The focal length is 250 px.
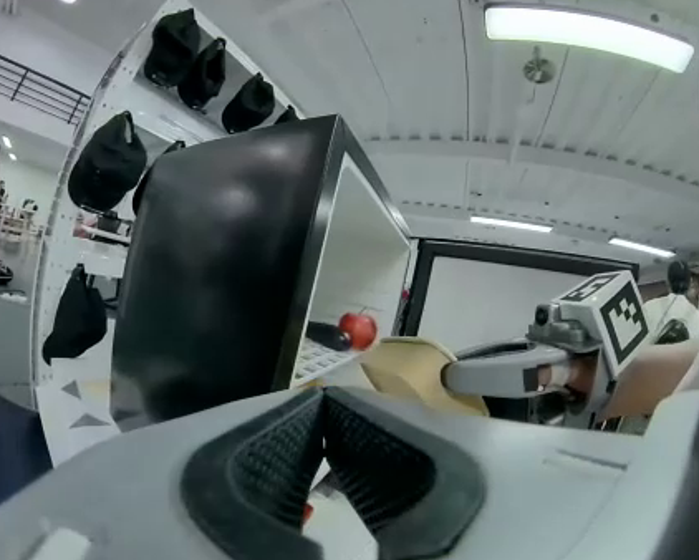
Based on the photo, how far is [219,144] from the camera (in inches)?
9.29

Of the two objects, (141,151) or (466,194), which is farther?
(466,194)

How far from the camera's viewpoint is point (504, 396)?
18.2 cm

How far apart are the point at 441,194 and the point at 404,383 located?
4324 millimetres

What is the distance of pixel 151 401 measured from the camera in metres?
0.24

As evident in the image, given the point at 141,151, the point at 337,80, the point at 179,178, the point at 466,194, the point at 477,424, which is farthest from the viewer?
the point at 466,194

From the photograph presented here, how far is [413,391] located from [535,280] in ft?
1.13

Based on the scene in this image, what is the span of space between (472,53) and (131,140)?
2173mm

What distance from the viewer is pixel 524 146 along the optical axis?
2220mm

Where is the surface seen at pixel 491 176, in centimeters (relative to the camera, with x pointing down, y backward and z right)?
(-135.5, -300.1, 191.8)

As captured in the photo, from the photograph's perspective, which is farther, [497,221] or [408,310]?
[497,221]

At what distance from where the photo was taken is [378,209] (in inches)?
12.82

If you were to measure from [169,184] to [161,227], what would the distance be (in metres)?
0.06

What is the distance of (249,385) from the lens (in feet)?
0.62

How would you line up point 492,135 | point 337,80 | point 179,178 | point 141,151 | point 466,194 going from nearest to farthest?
point 179,178
point 141,151
point 337,80
point 492,135
point 466,194

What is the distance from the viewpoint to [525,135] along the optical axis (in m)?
2.06

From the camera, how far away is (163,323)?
243 millimetres

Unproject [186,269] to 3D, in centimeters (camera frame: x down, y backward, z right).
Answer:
(-1.0, -23.3, -17.3)

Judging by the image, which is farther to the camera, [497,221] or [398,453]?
[497,221]

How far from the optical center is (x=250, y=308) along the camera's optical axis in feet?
0.64

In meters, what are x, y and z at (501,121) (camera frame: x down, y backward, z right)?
(-1.501, -2.002, 1.505)

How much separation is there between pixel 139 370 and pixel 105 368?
38.5 cm

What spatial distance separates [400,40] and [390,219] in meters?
2.01
